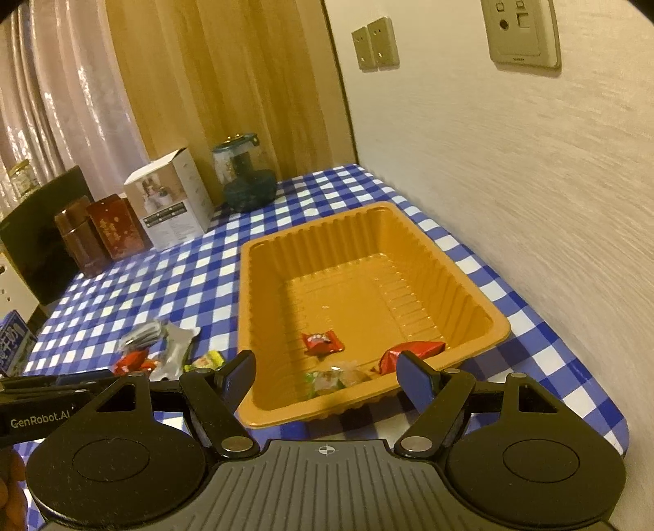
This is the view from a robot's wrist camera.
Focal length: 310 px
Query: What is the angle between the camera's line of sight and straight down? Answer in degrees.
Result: About 55°
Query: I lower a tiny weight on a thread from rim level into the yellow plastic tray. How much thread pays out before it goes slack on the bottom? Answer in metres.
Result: About 0.064 meters
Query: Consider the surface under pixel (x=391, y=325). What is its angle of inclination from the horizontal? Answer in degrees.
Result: About 1°
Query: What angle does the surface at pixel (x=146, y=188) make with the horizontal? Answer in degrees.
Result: About 89°
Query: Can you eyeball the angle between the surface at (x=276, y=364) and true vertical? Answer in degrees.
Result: About 18°
